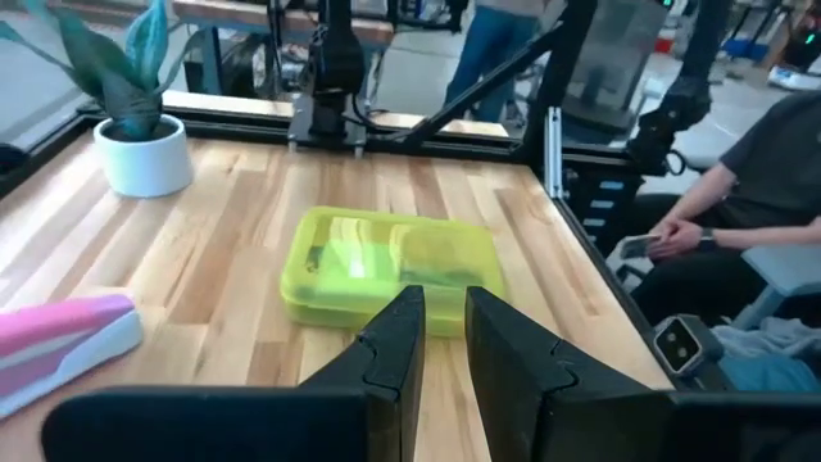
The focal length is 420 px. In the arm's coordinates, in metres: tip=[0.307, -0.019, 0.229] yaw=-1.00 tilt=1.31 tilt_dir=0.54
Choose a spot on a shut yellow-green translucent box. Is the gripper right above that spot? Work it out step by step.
Shut yellow-green translucent box: at (390, 262)
Where the gripper would land: below the image
Gap right in the image ~ -0.010 m
Gap up in the image ~ 0.251 m
Image right, in the arm's axes = (cos(yaw), sin(yaw)) = (cos(-1.00), sin(-1.00)) = (0.540, -0.841)
Image up, in the arm's axes = (-sin(yaw), cos(yaw)) = (0.841, 0.540)
Move = gap right * image right + gap up * image up = -0.010 * (0.540, -0.841) + 0.251 * (0.841, 0.540) = (0.206, 0.144) m
Goal = tip + move = (0.307, -0.019) + (0.206, 0.144) = (0.513, 0.125) m
Length of the move = sqrt(0.206**2 + 0.144**2) = 0.251 m
Lined up (within 0.02 m)? 0.251 >= 0.02, so no
